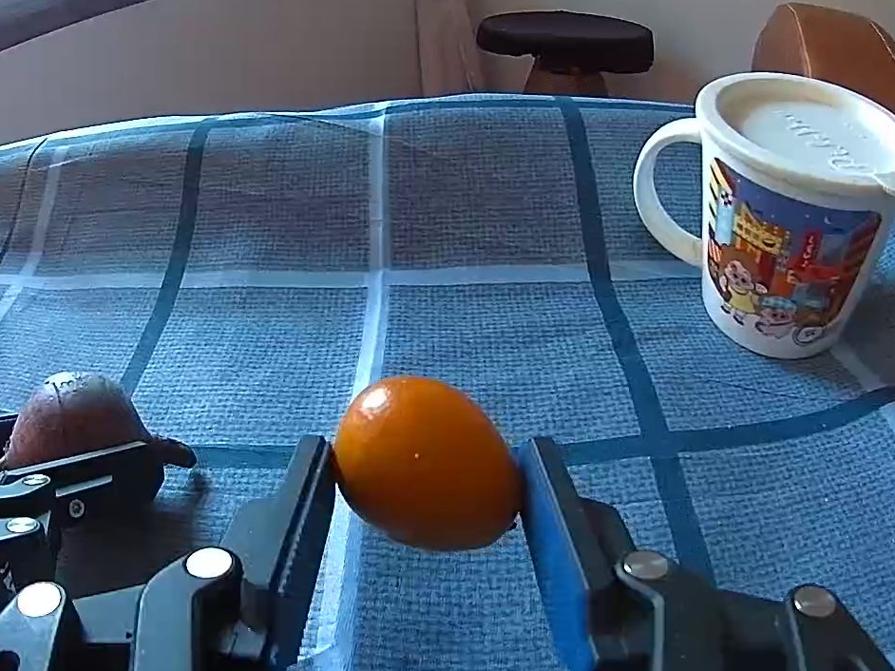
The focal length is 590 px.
Determine the physical width of the orange fruit. Use centimeters. -> Close to 4.0 cm.
Do you think the mug or the dark stool is closer to the camera? -> The mug is nearer the lens.
Looking at this photo, what's the depth of the orange fruit? Use centimeters. -> Roughly 10.7 cm from the viewpoint.
